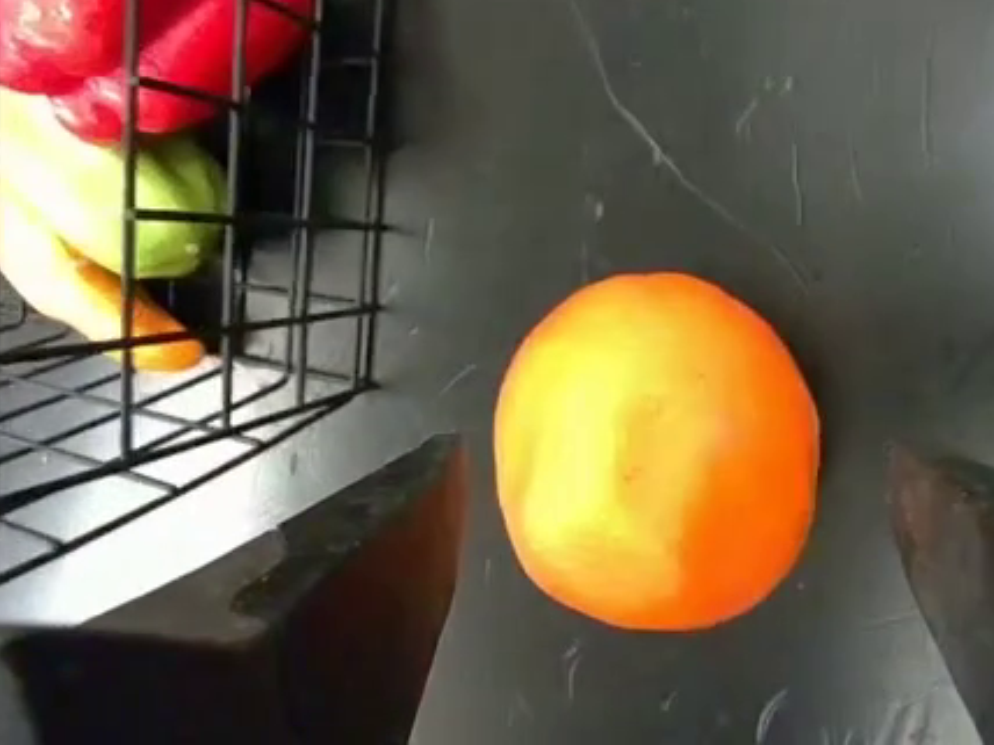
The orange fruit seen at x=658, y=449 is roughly 64mm across.
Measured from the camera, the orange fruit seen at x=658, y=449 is 126mm away.
